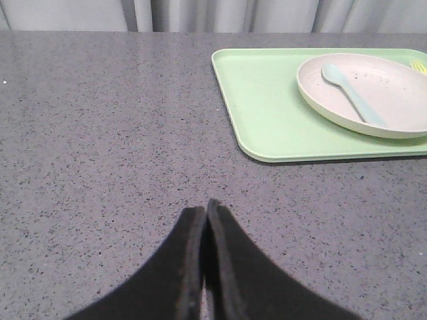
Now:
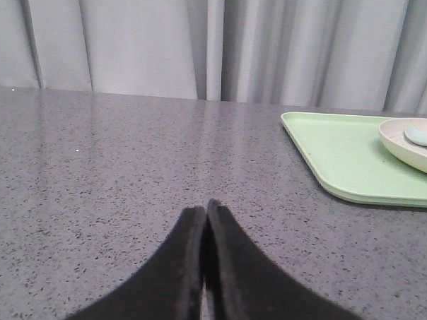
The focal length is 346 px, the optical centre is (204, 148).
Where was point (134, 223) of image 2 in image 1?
[76, 212]
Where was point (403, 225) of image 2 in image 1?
[301, 181]
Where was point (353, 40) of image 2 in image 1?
out of view
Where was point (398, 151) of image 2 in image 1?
[309, 101]
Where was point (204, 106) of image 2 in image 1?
[135, 42]
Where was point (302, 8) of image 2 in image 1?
out of view
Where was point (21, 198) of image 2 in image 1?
out of view
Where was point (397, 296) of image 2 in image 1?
[284, 253]
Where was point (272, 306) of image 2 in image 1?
on the gripper
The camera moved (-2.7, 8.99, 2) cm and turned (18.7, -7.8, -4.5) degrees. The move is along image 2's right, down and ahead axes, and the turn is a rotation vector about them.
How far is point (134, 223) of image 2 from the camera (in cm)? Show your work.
Match in image 1: (76, 212)
Lens distortion: small
Corrected for the turn = (76, 212) rotated by (-18.7, 7.8, 4.5) degrees = (107, 325)
Shift in y = 325 − 223 = 102 px
Pixels from centre = 325 − 148 = 177 px
Depth = (focal length × move down − pixels from centre × move ahead) ÷ shift = (346 × 8.99 − 177 × 2) ÷ 102 = (3110.54 − 354) ÷ 102 = 2756.54 ÷ 102 = 27.0 cm
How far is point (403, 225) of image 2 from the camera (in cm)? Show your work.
Match in image 1: (301, 181)
Lens distortion: small
Corrected for the turn = (301, 181) rotated by (-18.7, 7.8, 4.5) degrees = (359, 320)
Shift in y = 320 − 225 = 95 px
Pixels from centre = 320 − 148 = 172 px
Depth = (focal length × move down − pixels from centre × move ahead) ÷ shift = (346 × 8.99 − 172 × 2) ÷ 95 = (3110.54 − 344) ÷ 95 = 2766.54 ÷ 95 = 29.1 cm
